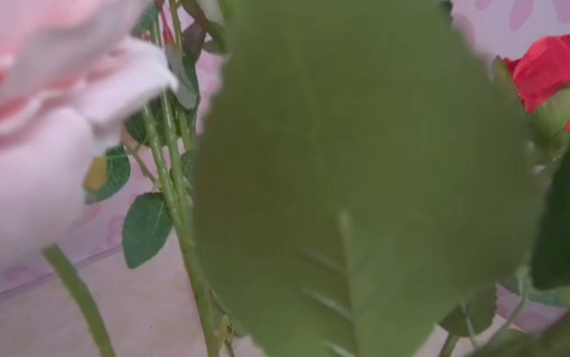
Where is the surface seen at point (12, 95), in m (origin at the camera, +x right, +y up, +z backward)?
(-0.035, 0.010, -0.050)

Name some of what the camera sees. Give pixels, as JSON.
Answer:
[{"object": "leaf", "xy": [343, 168]}]

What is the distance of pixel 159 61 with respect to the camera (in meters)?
0.075

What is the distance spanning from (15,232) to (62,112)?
0.056ft

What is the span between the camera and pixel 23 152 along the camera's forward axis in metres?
0.052

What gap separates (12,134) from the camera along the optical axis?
5.2cm

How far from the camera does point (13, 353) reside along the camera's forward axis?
17.64 inches

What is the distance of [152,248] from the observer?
0.149 m

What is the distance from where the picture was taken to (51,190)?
2.14 inches

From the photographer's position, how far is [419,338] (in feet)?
0.231

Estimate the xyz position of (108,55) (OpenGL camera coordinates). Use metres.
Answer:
(-0.029, 0.018, -0.065)

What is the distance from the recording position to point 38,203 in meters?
0.053
